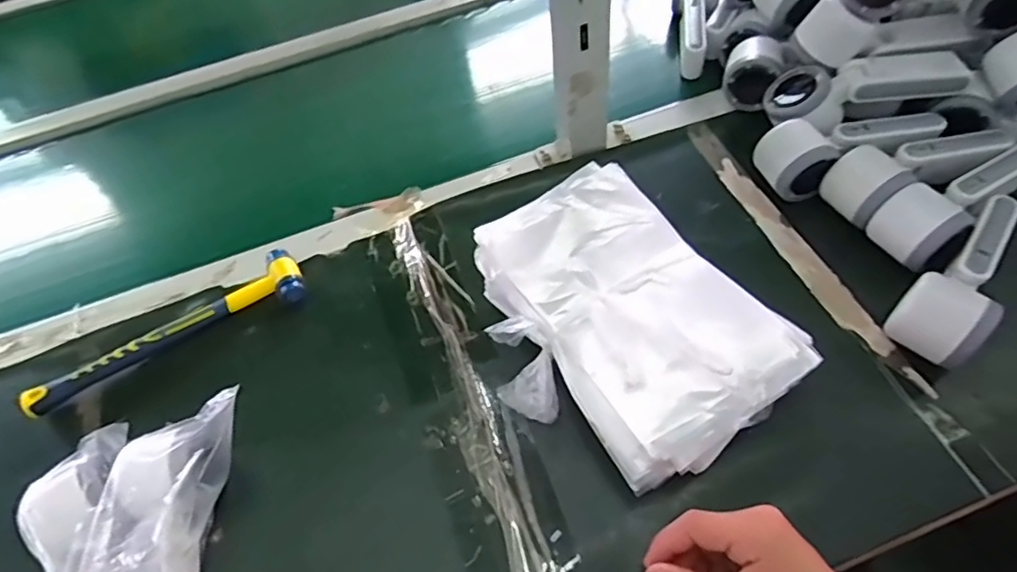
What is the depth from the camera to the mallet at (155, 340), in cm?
53.6
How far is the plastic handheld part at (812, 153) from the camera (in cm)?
55.1
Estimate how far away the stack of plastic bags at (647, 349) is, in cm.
46.9
